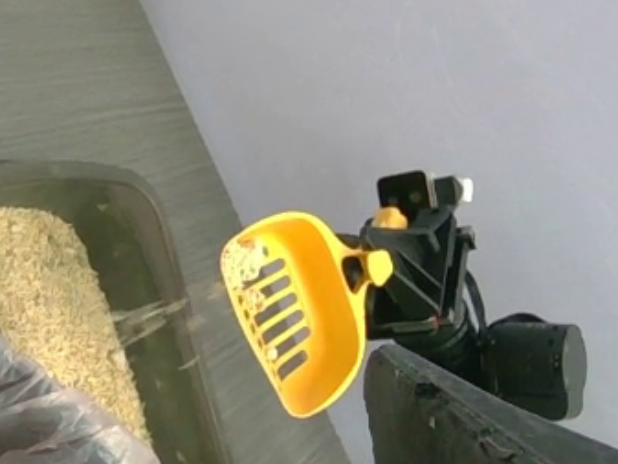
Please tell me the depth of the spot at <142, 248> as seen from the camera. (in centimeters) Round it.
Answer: ~63 cm
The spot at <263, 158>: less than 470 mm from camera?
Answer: no
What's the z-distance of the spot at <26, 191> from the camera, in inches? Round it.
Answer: ~23 in
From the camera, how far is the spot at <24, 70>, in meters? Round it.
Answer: ~0.69 m
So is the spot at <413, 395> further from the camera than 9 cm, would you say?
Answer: yes
